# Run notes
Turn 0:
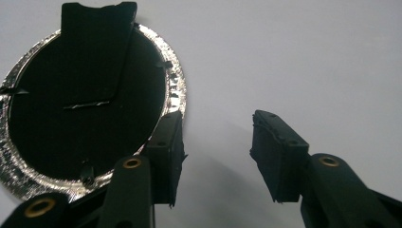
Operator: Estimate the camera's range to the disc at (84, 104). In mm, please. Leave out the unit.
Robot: 151
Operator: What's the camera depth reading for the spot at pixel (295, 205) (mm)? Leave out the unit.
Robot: 114
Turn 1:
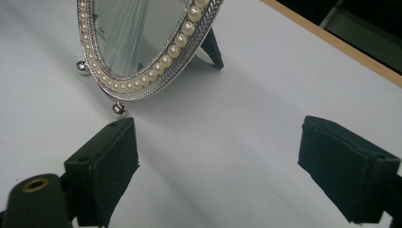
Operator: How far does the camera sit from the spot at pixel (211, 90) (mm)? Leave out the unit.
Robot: 209
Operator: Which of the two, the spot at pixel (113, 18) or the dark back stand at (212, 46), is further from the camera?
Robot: dark back stand at (212, 46)
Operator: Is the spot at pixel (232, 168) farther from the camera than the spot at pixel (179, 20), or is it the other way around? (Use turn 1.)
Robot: spot at pixel (232, 168)
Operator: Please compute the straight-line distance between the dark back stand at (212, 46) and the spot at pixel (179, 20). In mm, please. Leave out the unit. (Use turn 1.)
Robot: 88
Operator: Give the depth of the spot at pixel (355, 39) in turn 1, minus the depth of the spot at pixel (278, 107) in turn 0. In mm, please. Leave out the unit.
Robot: 1319
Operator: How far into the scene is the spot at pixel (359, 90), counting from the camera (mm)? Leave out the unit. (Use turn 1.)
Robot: 283
